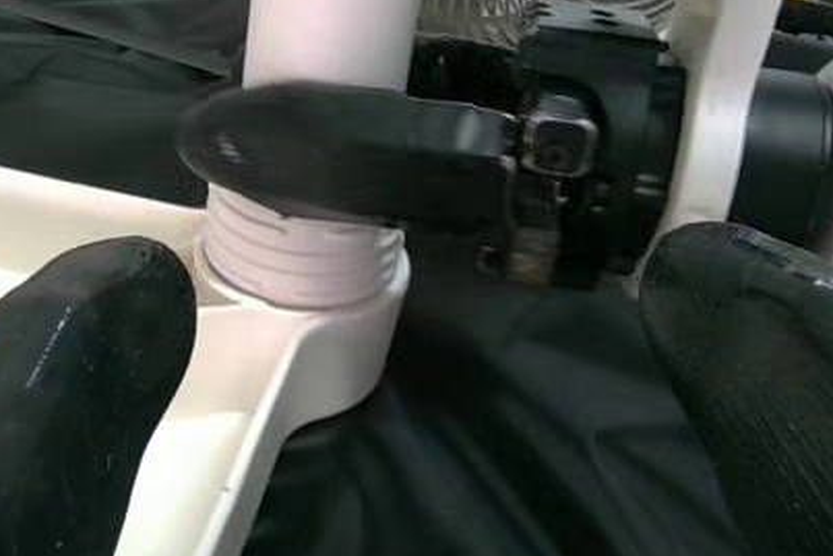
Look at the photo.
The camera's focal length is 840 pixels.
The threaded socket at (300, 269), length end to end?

Around 4.7 cm.

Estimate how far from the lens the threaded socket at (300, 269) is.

Around 19.7 cm.

